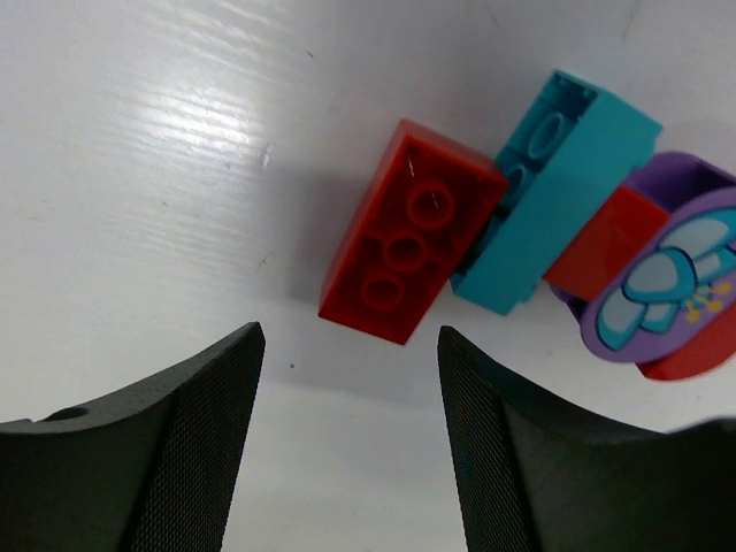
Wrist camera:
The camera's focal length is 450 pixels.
(1) Do you disagree or agree: the gripper isn't to the right of the teal brick seen at (551, 190) in the wrist camera image.
Solution: agree
(2) Which would a vertical shutter slit moving right-to-left across the frame expose last, the teal brick seen at (551, 190) or the red three-stud brick seen at (412, 230)?
Solution: the red three-stud brick
